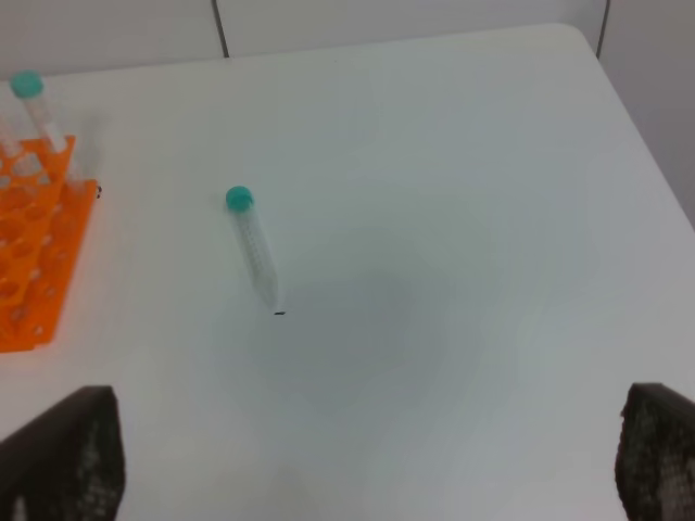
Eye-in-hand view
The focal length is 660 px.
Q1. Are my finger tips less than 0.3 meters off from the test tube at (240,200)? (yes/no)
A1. No.

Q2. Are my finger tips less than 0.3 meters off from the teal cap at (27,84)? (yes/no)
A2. No.

